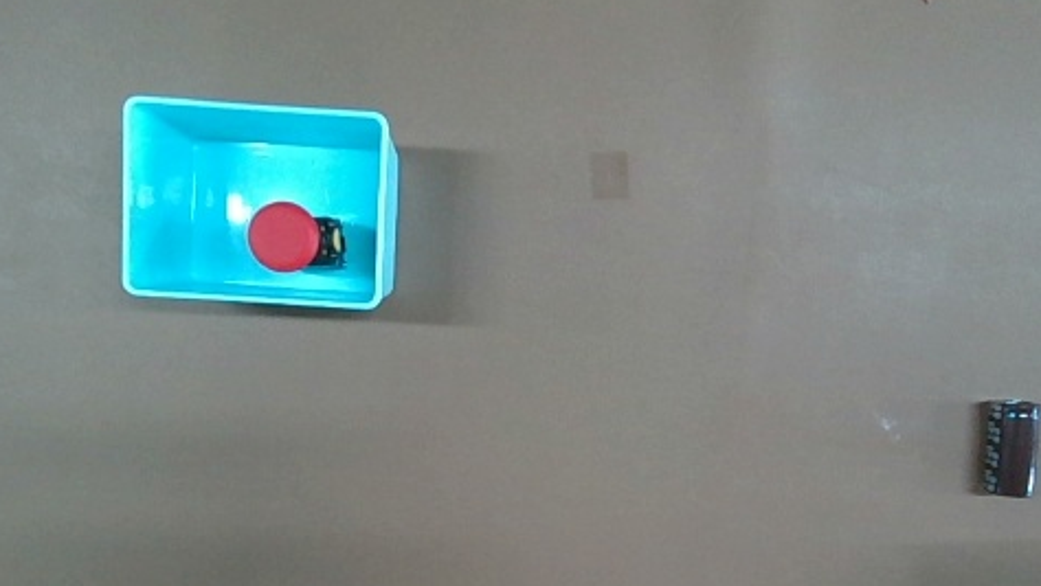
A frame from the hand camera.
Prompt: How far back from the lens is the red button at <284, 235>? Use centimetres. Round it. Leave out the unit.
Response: 46

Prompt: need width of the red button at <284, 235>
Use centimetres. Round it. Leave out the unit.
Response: 4

